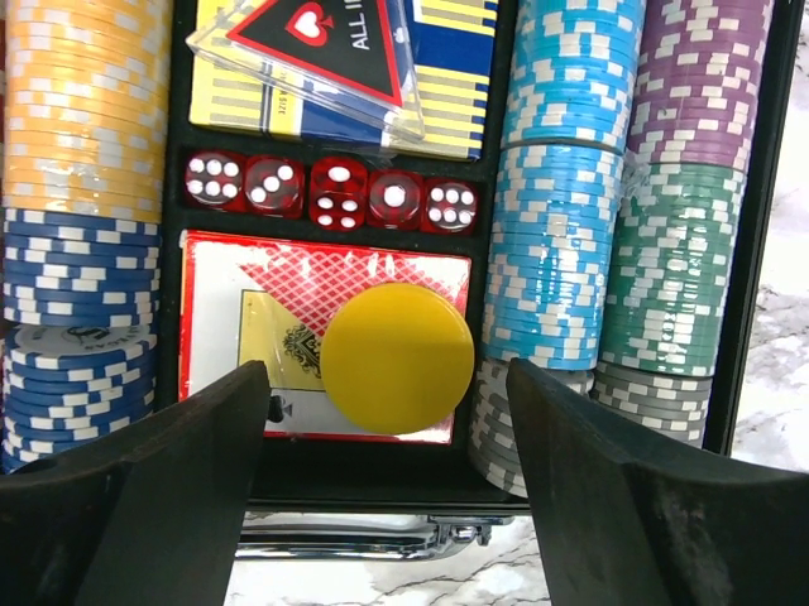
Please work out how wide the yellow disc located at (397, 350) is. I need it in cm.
~4.9 cm
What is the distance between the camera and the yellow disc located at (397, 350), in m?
~0.158 m
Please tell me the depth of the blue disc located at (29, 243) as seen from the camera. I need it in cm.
~12.9 cm
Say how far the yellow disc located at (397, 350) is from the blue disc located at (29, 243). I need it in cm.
~10.5 cm
